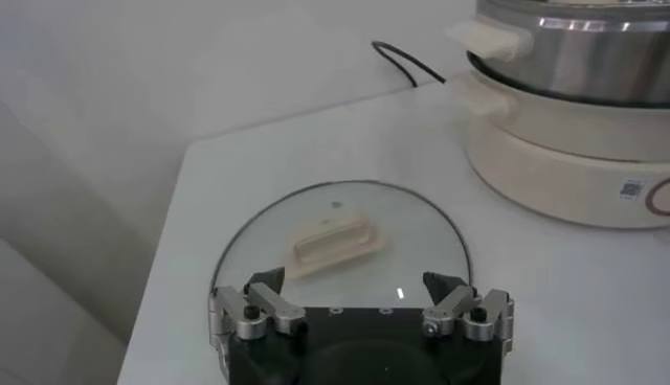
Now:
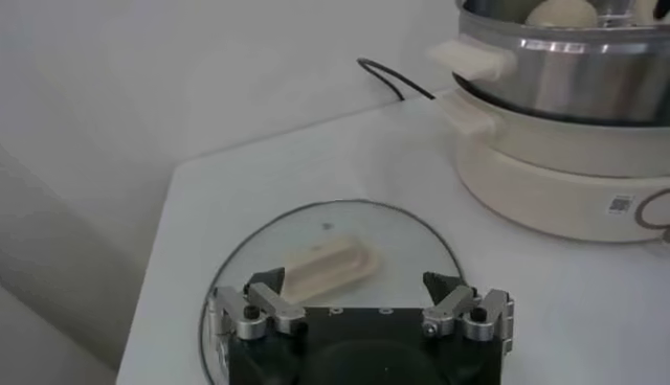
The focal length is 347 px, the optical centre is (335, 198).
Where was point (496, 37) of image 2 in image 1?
[514, 16]
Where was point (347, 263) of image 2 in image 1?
[355, 238]
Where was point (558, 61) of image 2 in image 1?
[576, 40]
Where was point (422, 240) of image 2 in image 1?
[430, 220]
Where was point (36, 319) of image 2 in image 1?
[51, 287]
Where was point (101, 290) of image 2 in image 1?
[112, 264]
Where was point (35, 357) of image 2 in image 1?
[50, 322]
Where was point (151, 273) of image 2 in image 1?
[163, 244]
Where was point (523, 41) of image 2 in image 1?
[542, 20]
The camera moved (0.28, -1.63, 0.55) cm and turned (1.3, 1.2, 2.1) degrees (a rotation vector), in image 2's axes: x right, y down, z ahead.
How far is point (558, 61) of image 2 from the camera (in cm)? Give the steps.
In image 1: (576, 40)
Lens distortion: small
With the camera's turn undone = (576, 40) rotated by (-1.3, -1.2, -2.1) degrees = (557, 43)
Disparity in y = 43 - 61 = -18 px
Pixels from centre = 43 - 198 = -155 px
Depth = (focal length · move down - pixels from centre · move ahead) / disparity = (347 · (-1.63) - (-155) · 0.55) / (-18) = (-565.61 - (-85.25)) / (-18) = -480.36 / (-18) = 26.7 cm
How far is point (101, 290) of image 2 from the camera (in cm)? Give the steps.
In image 1: (112, 264)
Lens distortion: small
With the camera's turn undone = (112, 264) rotated by (-1.3, -1.2, -2.1) degrees = (103, 282)
Disparity in y = 282 - 290 = -8 px, too small to triangulate
Depth by eye ≈ 75.3 cm
